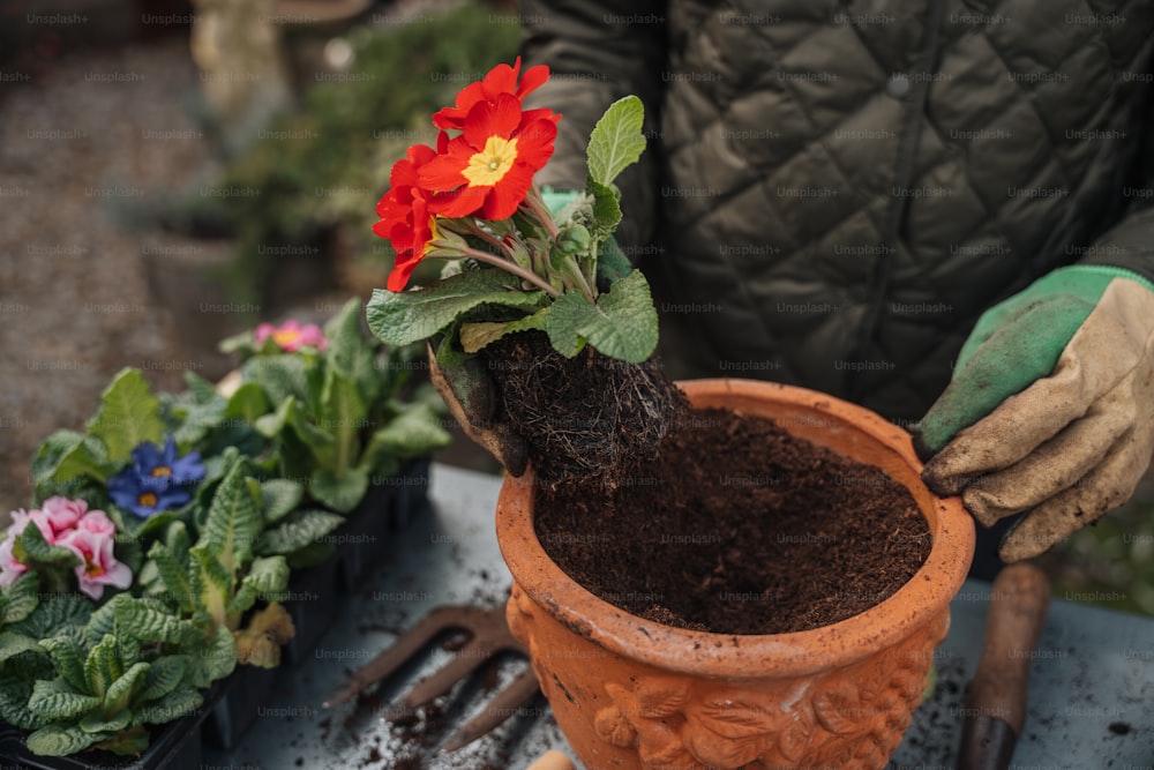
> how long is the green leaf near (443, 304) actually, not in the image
8.6 cm.
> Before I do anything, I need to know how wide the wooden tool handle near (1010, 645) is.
2.8 cm.
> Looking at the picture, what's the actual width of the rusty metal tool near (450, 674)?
8.4 cm.
